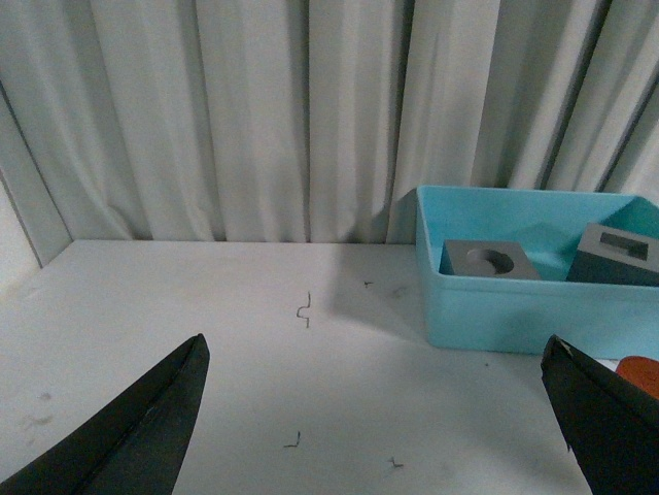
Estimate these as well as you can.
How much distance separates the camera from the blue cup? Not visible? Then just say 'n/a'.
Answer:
n/a
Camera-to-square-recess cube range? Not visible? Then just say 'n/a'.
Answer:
roughly 0.465 m
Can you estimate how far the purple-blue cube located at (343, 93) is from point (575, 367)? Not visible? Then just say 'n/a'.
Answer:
n/a
